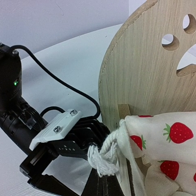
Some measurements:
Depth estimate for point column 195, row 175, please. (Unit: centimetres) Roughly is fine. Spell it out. eight centimetres
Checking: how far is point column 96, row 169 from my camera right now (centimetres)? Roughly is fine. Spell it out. eight centimetres
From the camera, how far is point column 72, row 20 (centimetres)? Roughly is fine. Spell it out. fifty-five centimetres
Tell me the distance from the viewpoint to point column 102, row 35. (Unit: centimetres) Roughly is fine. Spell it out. fifty-six centimetres
